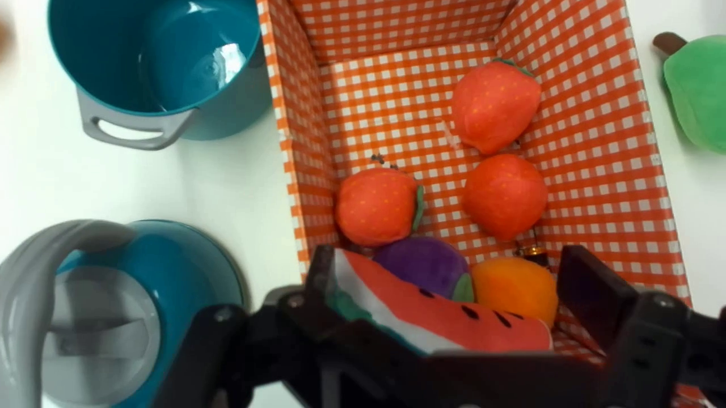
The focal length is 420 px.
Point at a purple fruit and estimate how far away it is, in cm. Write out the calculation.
Pixel: (420, 258)
Endpoints: (387, 245), (464, 278)
Apparent span = sqrt((464 - 387)**2 + (278 - 245)**2) = 84 px
Real span ~ 4.7 cm
Depth = focal length * real span / apparent span = 420 * 4.7 / 84 = 23.5 cm
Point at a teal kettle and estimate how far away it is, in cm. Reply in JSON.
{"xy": [109, 284], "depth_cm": 21.4}
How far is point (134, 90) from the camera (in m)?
0.277
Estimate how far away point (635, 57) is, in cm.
20.1
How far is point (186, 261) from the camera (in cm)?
24.7
